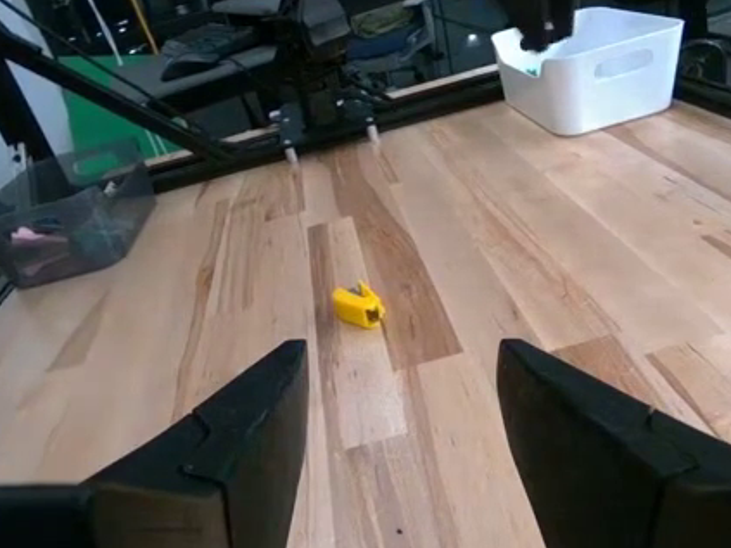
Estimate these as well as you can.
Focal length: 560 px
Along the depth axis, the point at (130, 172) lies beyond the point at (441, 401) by 336 mm.
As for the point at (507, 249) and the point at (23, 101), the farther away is the point at (23, 101).
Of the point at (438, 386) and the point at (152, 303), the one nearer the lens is the point at (438, 386).
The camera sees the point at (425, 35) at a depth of 3211 mm.
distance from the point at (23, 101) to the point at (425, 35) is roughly 2914 mm
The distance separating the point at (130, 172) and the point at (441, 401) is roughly 497 mm.
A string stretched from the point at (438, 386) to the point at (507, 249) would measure 146 mm.
